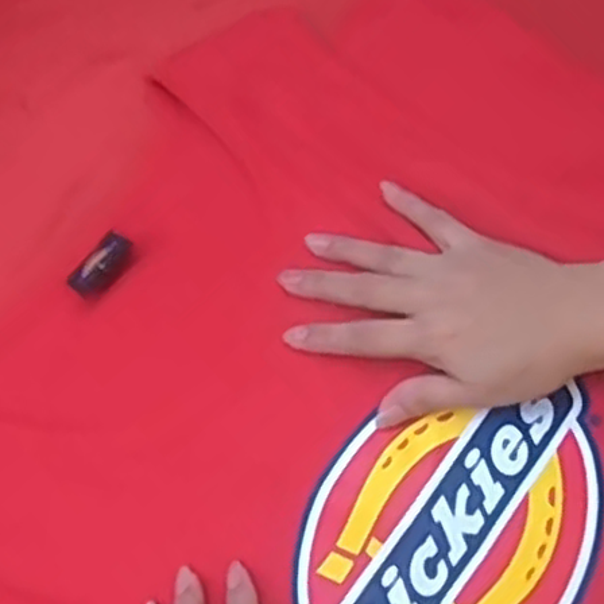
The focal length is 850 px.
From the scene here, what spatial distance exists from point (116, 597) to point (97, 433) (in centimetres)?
8.3

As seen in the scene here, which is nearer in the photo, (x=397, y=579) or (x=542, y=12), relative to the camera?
(x=397, y=579)

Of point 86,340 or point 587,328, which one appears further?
point 86,340

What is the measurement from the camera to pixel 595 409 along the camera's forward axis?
44.6cm

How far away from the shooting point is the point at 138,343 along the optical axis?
0.473 meters

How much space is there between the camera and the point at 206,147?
49.8cm

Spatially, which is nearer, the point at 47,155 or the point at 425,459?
the point at 425,459

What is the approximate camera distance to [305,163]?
491 mm

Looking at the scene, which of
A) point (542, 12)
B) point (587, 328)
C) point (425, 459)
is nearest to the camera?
point (587, 328)

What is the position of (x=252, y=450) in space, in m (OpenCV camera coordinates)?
(-0.026, 0.079, 0.459)

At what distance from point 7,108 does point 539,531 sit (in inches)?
15.63

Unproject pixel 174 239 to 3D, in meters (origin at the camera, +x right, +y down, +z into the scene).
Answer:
(-0.072, -0.036, 0.487)

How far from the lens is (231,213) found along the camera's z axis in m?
0.487

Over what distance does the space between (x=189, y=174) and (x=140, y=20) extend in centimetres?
11.9

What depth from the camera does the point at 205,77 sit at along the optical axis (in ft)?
1.673

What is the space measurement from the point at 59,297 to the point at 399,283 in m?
0.189

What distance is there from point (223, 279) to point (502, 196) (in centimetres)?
16.3

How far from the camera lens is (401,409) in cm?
44.6

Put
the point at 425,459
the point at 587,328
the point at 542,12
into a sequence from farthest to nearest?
the point at 542,12 > the point at 425,459 > the point at 587,328

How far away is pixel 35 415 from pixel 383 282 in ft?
0.650

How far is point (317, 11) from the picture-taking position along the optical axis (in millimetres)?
520

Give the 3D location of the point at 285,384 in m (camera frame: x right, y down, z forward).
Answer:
(-0.009, 0.044, 0.466)

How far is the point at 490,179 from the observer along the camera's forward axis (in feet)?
1.553
